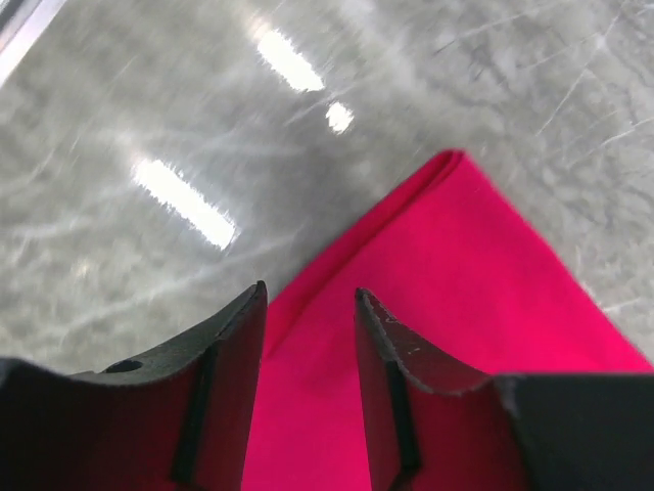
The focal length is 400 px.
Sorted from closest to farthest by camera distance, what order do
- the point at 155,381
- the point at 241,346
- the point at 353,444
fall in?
the point at 155,381
the point at 241,346
the point at 353,444

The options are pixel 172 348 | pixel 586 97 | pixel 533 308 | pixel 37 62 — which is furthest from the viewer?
pixel 533 308

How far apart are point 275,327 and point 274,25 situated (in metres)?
0.138

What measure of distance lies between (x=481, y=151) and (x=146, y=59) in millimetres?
152

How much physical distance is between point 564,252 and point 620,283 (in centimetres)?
4.0

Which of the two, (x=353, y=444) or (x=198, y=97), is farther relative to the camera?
(x=353, y=444)

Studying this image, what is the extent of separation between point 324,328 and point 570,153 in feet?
0.480

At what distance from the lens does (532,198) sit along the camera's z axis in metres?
0.194

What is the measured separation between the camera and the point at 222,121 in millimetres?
173

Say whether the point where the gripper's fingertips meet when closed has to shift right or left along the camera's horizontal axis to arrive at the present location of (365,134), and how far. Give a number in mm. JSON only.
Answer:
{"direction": "right", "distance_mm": 24}

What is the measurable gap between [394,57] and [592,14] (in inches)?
3.44

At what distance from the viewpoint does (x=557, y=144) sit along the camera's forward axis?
187 mm

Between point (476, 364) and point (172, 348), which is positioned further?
point (476, 364)

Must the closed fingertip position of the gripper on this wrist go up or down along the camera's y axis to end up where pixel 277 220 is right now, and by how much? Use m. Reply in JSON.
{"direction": "up", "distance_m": 0.031}

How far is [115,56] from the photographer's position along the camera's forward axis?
0.163 m

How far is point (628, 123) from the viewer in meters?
0.186

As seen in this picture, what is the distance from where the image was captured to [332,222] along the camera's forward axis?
0.191 meters

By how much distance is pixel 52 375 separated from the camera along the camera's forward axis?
0.040 meters

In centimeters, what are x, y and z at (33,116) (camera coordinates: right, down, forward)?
(-12.4, -5.6, 16.7)

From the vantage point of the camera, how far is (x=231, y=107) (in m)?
0.172

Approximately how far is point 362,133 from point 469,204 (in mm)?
62

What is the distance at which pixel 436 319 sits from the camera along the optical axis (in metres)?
0.208

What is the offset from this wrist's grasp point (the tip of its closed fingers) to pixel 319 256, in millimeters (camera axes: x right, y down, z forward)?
(3, -14, 45)

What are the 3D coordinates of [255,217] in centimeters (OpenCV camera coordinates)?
(-3.3, -1.4, 18.7)

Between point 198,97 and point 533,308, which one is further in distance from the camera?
point 533,308

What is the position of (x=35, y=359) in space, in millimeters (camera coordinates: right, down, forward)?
(-148, 57, 202)

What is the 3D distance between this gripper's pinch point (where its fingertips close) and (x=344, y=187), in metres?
0.061
